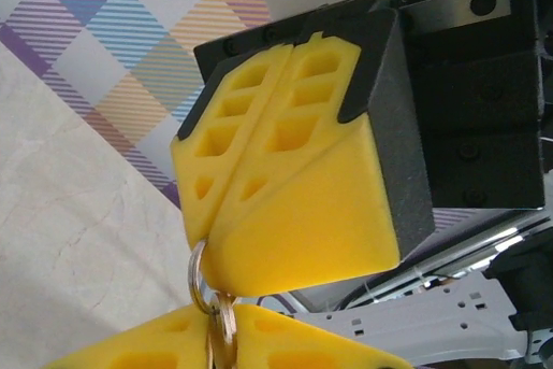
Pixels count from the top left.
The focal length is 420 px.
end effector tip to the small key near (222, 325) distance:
0.017 m
